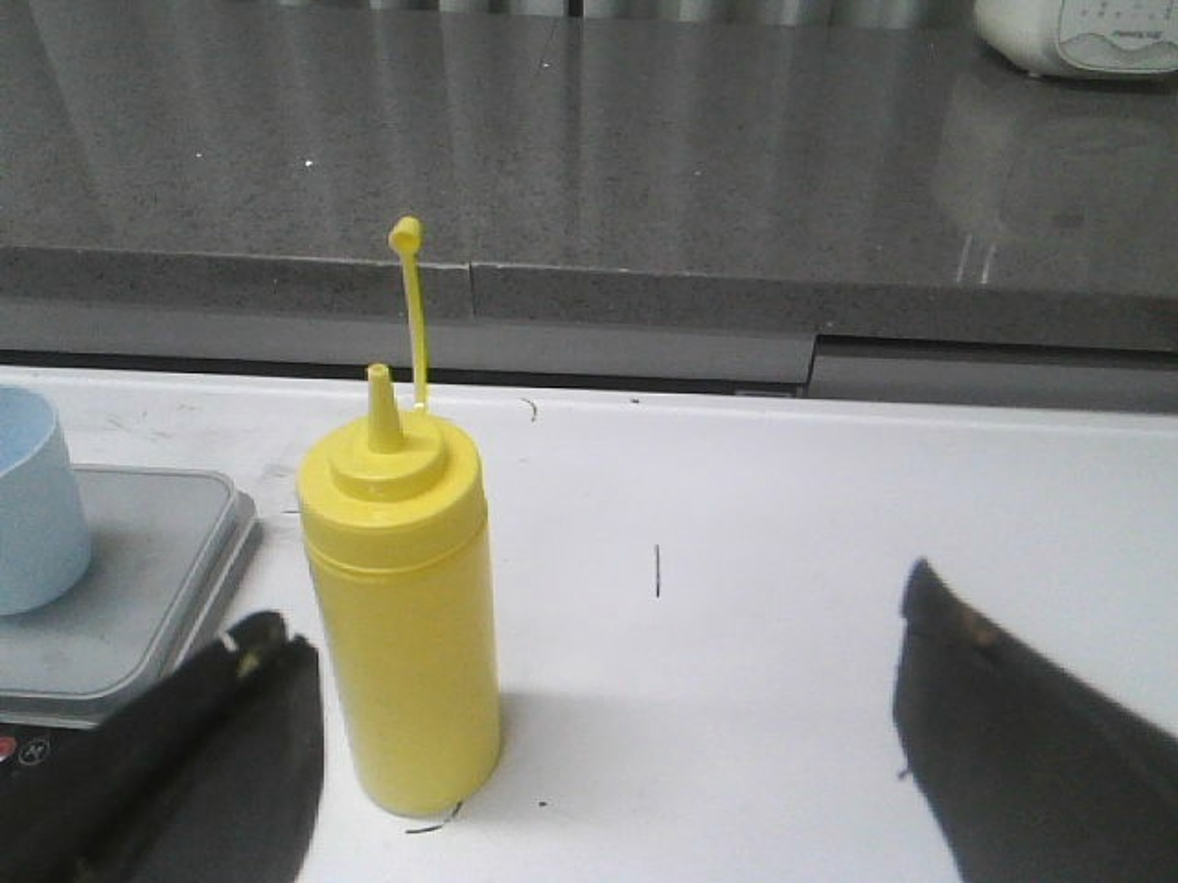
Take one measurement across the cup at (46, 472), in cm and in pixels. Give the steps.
Actual size ~ 9.2 cm
Edges: (46, 400), (46, 604)
Size in the image = 604 - 400 = 204 px
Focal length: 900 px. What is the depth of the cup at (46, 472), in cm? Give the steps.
Distance from the camera = focal length * actual size / size in the image = 900 * 9.2 / 204 = 40.6 cm
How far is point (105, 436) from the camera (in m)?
0.567
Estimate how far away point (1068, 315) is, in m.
0.559
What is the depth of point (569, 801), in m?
0.380
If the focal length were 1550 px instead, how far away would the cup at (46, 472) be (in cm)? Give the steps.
Distance from the camera = focal length * actual size / size in the image = 1550 * 9.2 / 204 = 69.9 cm
